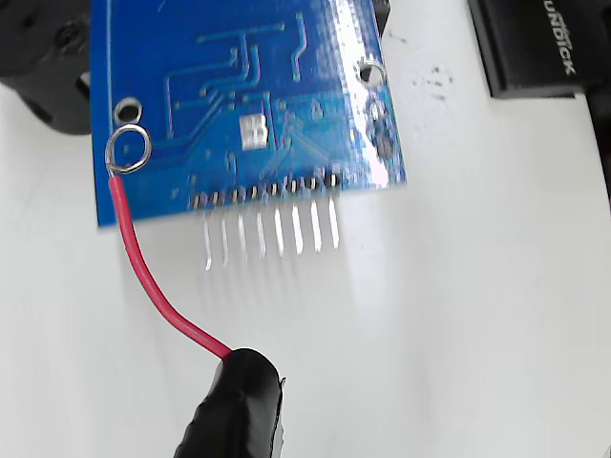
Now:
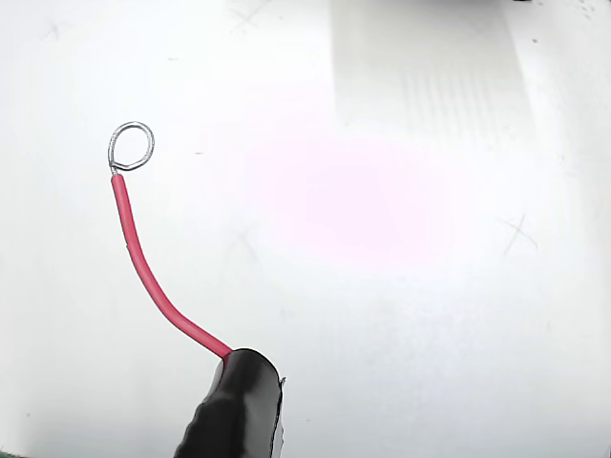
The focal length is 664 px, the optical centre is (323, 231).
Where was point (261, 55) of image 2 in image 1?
[33, 261]
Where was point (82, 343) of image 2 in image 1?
out of view
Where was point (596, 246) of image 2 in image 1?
[409, 435]
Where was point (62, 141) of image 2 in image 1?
out of view
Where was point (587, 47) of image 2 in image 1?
[412, 152]
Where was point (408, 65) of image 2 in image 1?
[182, 245]
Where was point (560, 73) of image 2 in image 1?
[372, 209]
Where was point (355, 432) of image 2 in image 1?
out of view
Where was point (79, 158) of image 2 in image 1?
out of view
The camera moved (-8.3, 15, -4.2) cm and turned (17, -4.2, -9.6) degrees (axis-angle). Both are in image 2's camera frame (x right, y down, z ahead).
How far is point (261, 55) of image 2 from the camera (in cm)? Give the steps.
Match in image 1: (33, 261)
Lens distortion: too large to triangulate
Depth ≈ 29.4 cm
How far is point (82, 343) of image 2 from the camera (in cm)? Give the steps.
Match in image 1: out of view, so can't triangulate
Depth ≈ 23.7 cm
